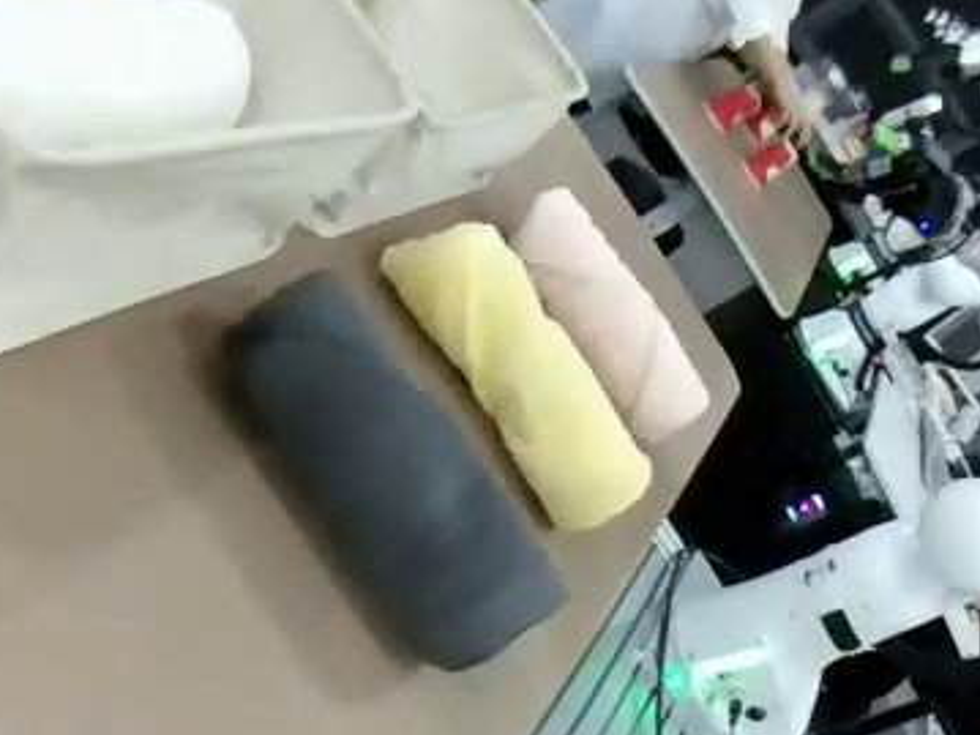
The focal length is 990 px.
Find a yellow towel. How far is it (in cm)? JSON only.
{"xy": [462, 282], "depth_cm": 61.2}
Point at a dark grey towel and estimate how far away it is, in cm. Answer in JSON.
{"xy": [427, 534], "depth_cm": 47.3}
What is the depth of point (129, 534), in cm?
42.5
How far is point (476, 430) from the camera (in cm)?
65.6
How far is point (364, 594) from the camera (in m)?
0.516
